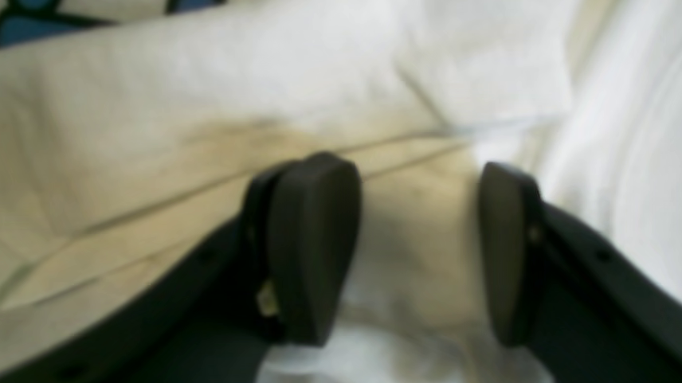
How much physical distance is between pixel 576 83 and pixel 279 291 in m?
0.114

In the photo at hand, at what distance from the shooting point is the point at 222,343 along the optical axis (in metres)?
0.083

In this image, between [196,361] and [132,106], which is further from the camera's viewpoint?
[132,106]

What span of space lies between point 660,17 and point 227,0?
0.141m

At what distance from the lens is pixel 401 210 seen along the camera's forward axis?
5.53 inches

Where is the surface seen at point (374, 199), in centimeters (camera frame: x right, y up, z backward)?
(1.1, -0.3, -14.3)

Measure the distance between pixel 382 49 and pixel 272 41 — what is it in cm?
3.4

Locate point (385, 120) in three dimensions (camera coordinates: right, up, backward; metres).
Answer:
(0.015, 0.023, -0.143)

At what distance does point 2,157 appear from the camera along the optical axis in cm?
15.7

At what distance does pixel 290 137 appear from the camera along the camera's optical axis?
0.148 metres

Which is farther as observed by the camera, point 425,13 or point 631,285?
point 425,13

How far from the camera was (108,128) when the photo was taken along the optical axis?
14.8 centimetres

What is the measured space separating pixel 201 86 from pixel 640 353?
0.445ft

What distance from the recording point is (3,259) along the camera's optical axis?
15.6cm

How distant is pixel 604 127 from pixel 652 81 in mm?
22

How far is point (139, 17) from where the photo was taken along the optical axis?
0.157 m

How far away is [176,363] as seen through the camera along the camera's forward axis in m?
0.071

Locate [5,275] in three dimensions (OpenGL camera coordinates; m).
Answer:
(-0.106, -0.027, -0.156)

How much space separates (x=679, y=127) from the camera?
134 millimetres

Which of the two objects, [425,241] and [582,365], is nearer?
[582,365]

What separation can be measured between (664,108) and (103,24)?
0.619 ft
